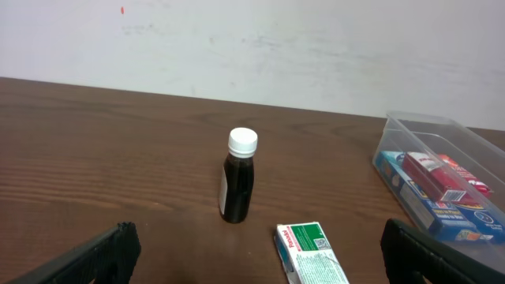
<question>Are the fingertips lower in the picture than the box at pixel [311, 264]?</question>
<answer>no</answer>
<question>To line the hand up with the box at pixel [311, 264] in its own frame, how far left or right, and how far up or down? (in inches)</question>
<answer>right by 2 inches; down by 5 inches</answer>
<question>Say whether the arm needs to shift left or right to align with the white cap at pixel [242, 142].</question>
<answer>left</answer>
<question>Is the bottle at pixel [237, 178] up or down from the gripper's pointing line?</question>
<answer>down</answer>
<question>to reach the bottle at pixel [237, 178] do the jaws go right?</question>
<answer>no</answer>
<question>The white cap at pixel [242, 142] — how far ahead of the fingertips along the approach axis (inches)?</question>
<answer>roughly 6 inches</answer>
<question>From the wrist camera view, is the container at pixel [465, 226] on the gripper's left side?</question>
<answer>no</answer>
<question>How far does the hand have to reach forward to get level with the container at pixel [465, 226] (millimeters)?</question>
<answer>roughly 167 millimeters</answer>
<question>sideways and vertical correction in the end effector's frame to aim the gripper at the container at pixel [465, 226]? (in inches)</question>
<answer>right by 10 inches; down by 6 inches</answer>
